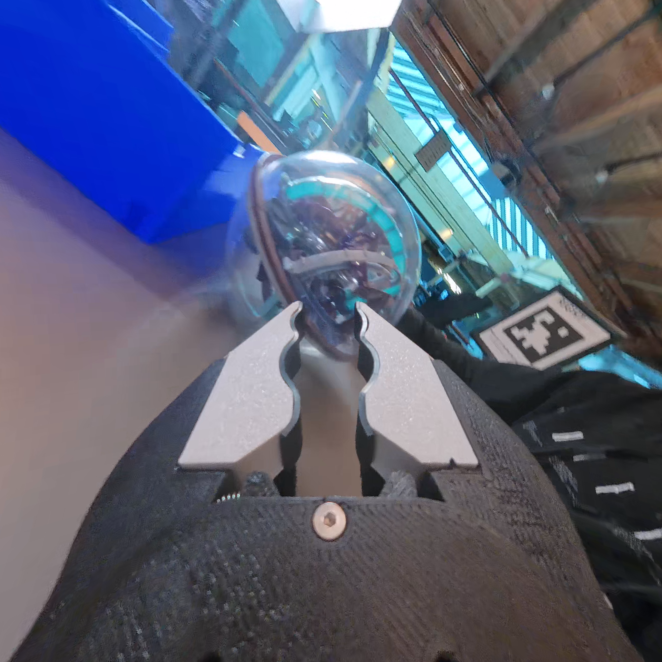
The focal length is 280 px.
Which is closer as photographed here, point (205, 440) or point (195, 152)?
point (205, 440)

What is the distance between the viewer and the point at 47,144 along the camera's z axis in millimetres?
176

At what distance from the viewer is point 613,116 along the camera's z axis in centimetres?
280.8

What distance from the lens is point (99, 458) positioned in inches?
4.16

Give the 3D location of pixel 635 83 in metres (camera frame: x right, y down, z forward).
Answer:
(2.913, -2.363, 2.653)

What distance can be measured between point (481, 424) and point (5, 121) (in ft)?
0.989

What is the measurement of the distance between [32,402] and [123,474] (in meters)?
0.076

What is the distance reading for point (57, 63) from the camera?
0.154 meters

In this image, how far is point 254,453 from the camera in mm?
65

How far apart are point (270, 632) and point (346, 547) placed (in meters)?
0.015

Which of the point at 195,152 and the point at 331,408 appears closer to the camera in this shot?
the point at 195,152

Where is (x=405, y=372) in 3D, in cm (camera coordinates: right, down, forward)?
(2.4, 1.3, 8.9)

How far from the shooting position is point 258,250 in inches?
5.84

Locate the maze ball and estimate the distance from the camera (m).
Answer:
[322,236], 0.161 m

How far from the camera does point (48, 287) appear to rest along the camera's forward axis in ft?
0.436

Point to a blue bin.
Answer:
[107,118]

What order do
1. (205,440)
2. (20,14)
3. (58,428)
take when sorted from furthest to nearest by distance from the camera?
(20,14), (58,428), (205,440)

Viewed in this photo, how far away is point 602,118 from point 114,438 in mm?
4756

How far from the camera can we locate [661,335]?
4.723 meters
